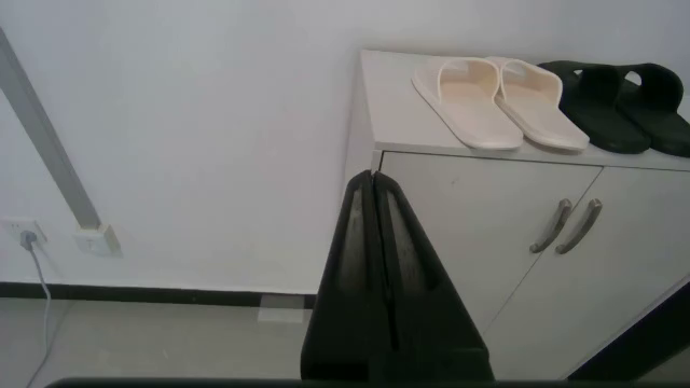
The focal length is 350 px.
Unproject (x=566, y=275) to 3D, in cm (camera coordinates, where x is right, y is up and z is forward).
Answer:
(37.5, -12.8, 57.2)

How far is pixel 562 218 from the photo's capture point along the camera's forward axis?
0.470 meters

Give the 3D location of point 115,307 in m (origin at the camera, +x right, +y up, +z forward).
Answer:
(-0.677, -0.331, 1.052)

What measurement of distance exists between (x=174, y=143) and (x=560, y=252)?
2.432ft

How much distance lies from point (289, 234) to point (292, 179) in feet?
0.593

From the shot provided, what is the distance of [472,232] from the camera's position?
19.40 inches

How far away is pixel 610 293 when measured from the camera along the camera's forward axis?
607 mm

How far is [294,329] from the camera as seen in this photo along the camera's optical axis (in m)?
1.076

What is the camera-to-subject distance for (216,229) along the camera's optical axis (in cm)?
89.6

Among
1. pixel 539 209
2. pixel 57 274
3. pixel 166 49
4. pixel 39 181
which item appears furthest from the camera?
pixel 57 274

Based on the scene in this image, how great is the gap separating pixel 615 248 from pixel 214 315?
1.015 meters

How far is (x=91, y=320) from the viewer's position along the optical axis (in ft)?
3.346

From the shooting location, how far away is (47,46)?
610mm

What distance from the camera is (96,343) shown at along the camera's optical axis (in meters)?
0.982

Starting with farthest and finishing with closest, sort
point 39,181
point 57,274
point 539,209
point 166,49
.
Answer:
1. point 57,274
2. point 39,181
3. point 166,49
4. point 539,209

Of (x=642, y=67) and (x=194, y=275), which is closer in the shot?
(x=642, y=67)

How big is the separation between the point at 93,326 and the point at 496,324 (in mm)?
1081

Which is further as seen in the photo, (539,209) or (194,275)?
(194,275)

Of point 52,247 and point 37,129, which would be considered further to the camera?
point 52,247

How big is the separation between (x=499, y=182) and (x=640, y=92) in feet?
1.035

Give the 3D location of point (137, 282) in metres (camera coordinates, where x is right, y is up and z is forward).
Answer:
(-0.595, -0.249, 1.024)

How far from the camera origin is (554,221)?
0.479 m

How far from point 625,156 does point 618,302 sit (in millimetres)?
339
